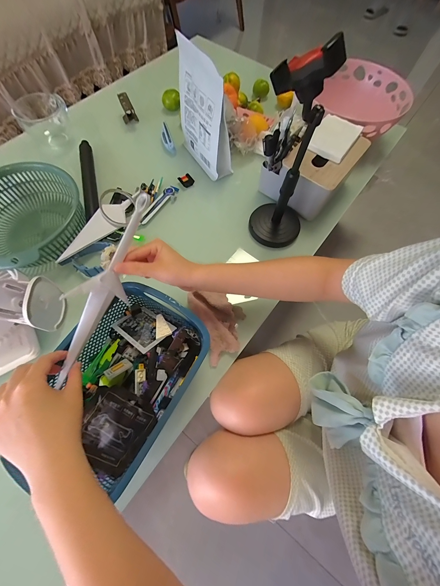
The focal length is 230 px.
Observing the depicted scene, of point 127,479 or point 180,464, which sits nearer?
point 127,479

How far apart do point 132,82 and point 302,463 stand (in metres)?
0.949

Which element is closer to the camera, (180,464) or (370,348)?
(370,348)

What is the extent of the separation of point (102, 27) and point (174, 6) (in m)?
0.620

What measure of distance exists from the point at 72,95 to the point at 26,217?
42.37 inches

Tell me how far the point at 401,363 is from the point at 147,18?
185.9 centimetres

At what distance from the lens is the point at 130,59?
1.246 metres

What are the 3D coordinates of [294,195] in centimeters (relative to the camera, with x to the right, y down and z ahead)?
(16.3, -21.0, 50.2)

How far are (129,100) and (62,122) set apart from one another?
0.607 ft

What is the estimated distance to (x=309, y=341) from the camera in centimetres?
47.2

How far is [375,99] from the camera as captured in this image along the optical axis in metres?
0.631

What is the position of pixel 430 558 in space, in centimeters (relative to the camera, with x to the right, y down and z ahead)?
(15.1, 19.0, 16.5)

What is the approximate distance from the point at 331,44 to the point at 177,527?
3.260ft

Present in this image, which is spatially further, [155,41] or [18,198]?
[155,41]

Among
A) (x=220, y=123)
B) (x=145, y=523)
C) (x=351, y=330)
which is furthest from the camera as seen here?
(x=145, y=523)

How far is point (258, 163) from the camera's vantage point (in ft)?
2.014

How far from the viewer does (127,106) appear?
0.630 m

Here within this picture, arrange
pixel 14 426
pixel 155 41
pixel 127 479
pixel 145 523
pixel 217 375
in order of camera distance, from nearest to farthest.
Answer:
pixel 14 426
pixel 127 479
pixel 217 375
pixel 145 523
pixel 155 41

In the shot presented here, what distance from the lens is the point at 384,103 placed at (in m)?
0.630

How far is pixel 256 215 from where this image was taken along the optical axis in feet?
1.688

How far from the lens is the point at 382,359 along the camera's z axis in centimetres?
24.7

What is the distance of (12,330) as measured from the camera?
0.390 m

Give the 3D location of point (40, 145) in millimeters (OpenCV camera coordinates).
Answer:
(-466, -382, 602)
